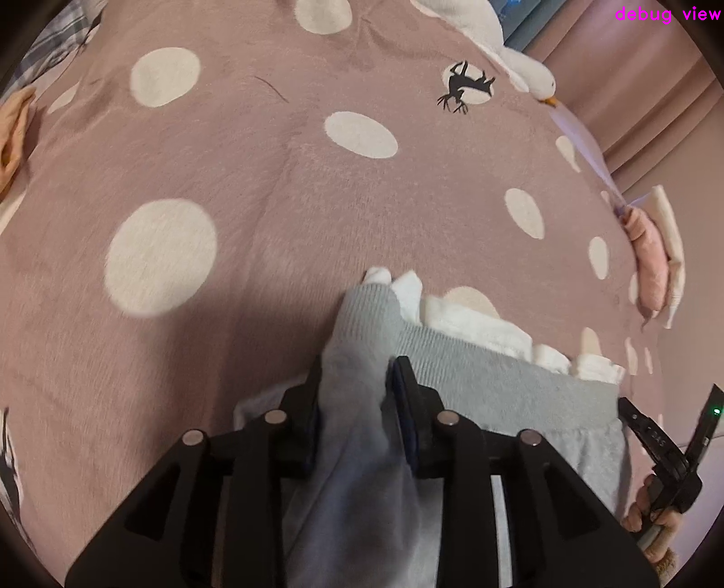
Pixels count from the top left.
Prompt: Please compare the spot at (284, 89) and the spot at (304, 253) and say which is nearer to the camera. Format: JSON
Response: {"value": "spot at (304, 253)"}

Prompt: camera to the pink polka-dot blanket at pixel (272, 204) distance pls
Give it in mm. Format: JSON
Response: {"value_mm": 149}

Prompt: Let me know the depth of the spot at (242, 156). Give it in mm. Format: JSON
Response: {"value_mm": 154}

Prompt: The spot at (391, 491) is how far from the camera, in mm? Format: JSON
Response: {"value_mm": 84}

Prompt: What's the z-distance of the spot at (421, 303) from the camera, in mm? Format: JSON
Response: {"value_mm": 161}

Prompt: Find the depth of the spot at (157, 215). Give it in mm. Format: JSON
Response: {"value_mm": 118}

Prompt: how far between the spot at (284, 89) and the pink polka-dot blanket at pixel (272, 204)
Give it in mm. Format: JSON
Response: {"value_mm": 137}

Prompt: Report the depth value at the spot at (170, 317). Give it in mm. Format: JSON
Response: {"value_mm": 105}

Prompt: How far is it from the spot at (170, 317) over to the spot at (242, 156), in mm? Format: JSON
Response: {"value_mm": 113}

